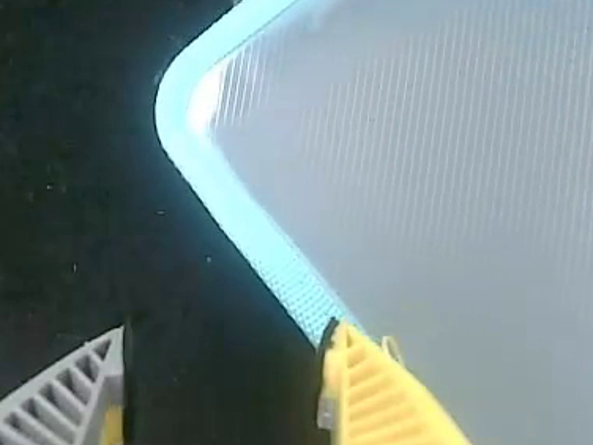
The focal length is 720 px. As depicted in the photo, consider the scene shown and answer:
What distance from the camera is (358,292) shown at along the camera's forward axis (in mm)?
175

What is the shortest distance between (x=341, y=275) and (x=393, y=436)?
0.074 meters

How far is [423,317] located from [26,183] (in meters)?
0.114

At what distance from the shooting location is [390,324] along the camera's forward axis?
17.5 cm

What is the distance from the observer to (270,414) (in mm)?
188

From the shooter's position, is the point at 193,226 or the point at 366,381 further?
the point at 193,226

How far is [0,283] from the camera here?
0.189m

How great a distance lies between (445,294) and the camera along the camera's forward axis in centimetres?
17.8

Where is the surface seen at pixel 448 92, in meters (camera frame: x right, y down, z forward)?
(0.038, -0.033, 0.190)

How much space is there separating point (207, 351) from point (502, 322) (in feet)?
0.243

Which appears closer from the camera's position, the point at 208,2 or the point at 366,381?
the point at 366,381

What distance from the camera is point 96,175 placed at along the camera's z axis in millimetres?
200

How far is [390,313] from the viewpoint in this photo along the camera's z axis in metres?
0.175

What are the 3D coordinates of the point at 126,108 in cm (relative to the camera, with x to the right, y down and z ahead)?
(-4.9, -3.3, 20.6)

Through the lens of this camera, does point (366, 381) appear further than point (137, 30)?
No

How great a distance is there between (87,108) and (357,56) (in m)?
0.078

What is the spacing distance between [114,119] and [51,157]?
0.021 meters

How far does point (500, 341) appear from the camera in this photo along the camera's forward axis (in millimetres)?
178

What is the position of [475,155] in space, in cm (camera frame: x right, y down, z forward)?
(4.4, -1.7, 18.8)

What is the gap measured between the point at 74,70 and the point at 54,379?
4.74 inches

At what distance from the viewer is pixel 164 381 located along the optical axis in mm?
186
